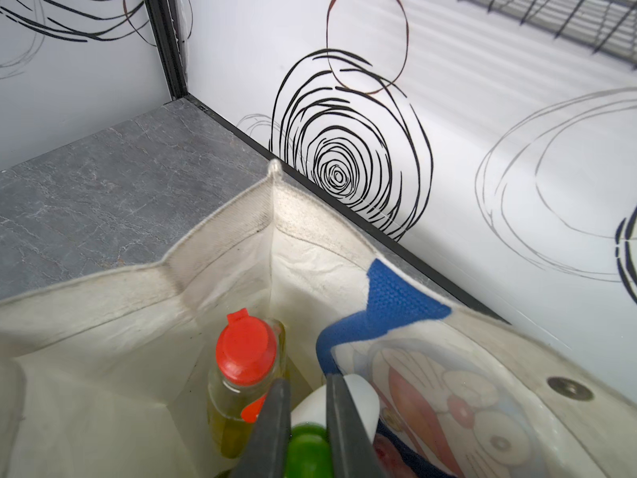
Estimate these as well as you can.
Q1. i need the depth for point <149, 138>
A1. Approx. 0.479m.

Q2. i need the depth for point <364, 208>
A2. Approx. 0.471m.

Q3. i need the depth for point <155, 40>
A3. Approx. 0.521m.

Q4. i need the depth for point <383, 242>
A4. Approx. 0.451m.

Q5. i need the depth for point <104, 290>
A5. Approx. 0.103m.

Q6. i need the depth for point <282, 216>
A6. Approx. 0.144m.

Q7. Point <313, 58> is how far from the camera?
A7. Approx. 0.392m.

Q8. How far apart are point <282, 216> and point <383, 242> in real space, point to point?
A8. Approx. 0.333m.

